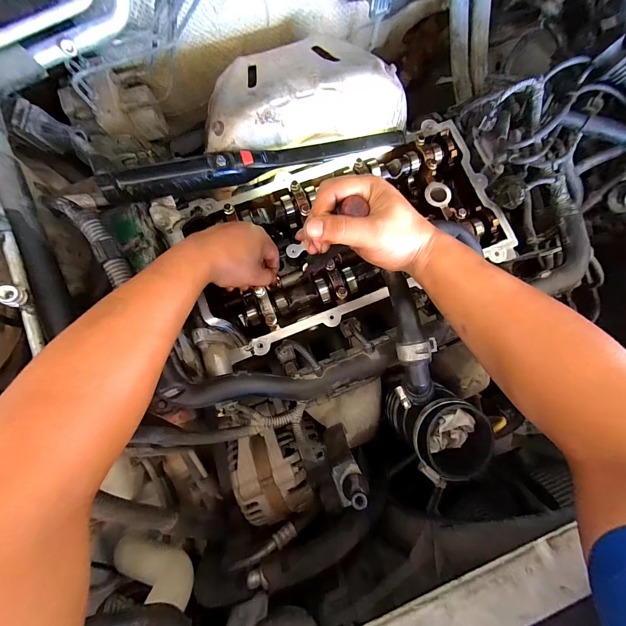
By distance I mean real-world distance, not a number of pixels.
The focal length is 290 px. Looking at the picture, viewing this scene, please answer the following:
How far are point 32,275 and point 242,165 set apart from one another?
236mm

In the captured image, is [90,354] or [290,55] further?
[290,55]

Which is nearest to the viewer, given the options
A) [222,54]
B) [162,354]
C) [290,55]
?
[162,354]

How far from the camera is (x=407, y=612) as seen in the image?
0.802 ft

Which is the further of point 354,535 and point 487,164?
point 487,164

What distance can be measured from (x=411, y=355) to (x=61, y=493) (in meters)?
0.263

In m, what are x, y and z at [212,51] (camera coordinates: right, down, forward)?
(-0.150, -0.390, 0.433)

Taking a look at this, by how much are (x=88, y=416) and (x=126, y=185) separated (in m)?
0.244

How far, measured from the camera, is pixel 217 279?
1.009 feet

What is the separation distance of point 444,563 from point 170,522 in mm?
322

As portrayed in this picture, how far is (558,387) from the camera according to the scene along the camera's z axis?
0.215m

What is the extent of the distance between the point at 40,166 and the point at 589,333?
659mm

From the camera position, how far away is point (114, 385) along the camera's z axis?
0.632ft

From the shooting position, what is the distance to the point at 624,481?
18.7cm

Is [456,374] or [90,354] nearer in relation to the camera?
[90,354]

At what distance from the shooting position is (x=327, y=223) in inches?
9.03

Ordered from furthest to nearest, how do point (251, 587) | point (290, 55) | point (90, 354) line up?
point (290, 55)
point (251, 587)
point (90, 354)

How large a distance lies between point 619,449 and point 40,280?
485 millimetres

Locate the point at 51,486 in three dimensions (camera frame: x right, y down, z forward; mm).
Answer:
(-138, 91, 153)

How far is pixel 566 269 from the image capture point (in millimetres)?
346

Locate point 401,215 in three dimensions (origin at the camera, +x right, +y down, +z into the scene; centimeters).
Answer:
(7.1, -7.8, 23.3)

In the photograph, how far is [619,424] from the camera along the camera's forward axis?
0.628 feet

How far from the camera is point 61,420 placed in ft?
0.538
